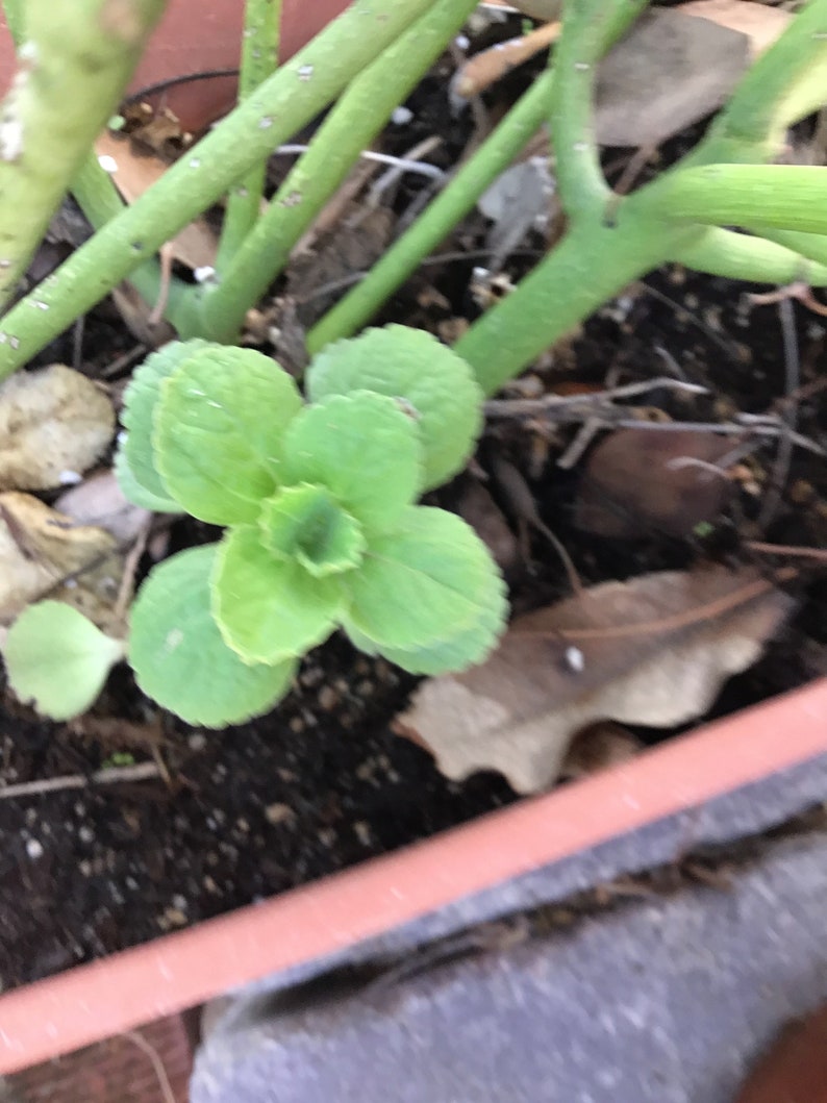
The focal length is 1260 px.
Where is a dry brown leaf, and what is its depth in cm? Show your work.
Pixel: (598, 670)
Edges: (419, 740), (783, 594)
Span in pixels = √((783 - 419)² + (740 - 594)²) = 392 px
True span ≈ 7.5 cm
Depth = focal length · true span / span in pixels = 1260 · 7.5 / 392 = 24.1 cm
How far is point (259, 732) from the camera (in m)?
0.26
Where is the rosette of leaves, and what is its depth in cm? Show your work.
Pixel: (302, 519)
Edges: (150, 694), (451, 353)
Span in pixels = √((451 - 150)² + (694 - 353)²) = 455 px
True span ≈ 7.2 cm
Depth = focal length · true span / span in pixels = 1260 · 7.2 / 455 = 19.9 cm
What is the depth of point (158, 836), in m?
0.25
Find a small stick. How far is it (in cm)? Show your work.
Pixel: (786, 416)
Edges: (767, 526), (788, 299)
Span in pixels = √((788 - 767)² + (526 - 299)²) = 228 px
True span ≈ 4.8 cm
Depth = focal length · true span / span in pixels = 1260 · 4.8 / 228 = 26.5 cm
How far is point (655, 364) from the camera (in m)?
0.27
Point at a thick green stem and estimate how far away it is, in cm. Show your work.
Pixel: (436, 219)
Edges: (311, 353), (551, 77)
Span in pixels = √((551 - 311)² + (353 - 77)²) = 366 px
True span ≈ 6.9 cm
Depth = focal length · true span / span in pixels = 1260 · 6.9 / 366 = 23.8 cm
